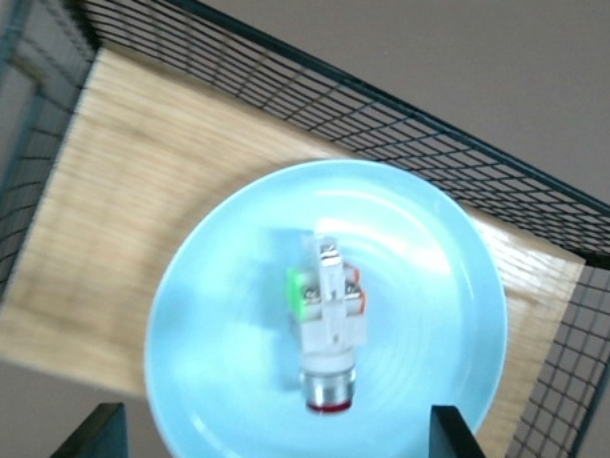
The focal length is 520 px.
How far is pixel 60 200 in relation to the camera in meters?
0.233

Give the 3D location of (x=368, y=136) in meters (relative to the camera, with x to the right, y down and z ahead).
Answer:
(0.028, -0.041, 0.231)

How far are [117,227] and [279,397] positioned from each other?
4.59 inches

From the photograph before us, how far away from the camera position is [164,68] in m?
0.235

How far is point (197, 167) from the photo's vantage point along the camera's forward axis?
0.806 ft

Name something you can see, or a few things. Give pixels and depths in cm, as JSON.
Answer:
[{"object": "plate", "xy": [440, 314], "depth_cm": 27.8}, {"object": "button", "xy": [326, 333], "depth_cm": 22.6}]

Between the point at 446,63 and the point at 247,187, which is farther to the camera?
the point at 446,63

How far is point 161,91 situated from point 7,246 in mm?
97

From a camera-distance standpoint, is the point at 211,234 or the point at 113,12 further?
the point at 211,234

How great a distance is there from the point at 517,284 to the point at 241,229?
162 mm

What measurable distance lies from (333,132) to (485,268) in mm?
107

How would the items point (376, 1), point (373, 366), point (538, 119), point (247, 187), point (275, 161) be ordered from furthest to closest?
point (538, 119)
point (376, 1)
point (373, 366)
point (275, 161)
point (247, 187)

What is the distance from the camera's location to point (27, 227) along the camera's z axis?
0.773ft

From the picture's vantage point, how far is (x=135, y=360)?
248 mm

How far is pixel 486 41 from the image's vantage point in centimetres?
44.4

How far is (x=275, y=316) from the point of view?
0.259m

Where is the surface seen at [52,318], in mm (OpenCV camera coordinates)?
(-117, 42, 238)

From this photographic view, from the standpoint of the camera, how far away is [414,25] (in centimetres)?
42.8
